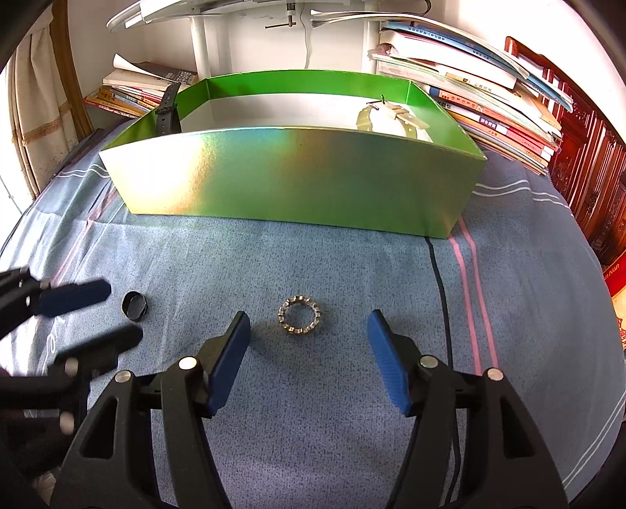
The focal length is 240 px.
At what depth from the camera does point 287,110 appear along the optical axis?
276 millimetres

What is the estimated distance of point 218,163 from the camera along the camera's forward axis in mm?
131

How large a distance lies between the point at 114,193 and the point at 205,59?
0.368 meters

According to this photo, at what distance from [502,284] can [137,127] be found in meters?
0.333

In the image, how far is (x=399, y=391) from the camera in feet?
0.222

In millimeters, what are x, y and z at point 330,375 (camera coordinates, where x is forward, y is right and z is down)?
(109, 10, 60)

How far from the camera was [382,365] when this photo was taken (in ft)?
0.297

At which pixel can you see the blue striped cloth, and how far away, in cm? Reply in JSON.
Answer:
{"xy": [352, 450], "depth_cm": 8.3}

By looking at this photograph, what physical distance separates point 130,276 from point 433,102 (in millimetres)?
294

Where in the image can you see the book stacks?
(501, 102)

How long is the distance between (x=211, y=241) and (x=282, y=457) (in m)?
0.142

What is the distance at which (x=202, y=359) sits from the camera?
3.07 inches

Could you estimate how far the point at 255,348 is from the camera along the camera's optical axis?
0.117 meters

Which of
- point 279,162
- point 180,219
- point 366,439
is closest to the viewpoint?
point 366,439

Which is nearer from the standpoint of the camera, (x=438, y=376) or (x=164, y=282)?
(x=438, y=376)

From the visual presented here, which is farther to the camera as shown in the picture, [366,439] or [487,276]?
[487,276]

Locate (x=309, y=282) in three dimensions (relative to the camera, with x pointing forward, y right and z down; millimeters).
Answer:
(142, 0, 17)

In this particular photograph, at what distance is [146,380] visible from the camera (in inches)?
2.57

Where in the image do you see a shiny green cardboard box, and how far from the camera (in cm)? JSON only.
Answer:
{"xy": [297, 184], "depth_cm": 14.0}

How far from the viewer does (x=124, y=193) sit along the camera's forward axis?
0.513 feet

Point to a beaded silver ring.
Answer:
(299, 320)

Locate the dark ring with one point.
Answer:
(135,305)
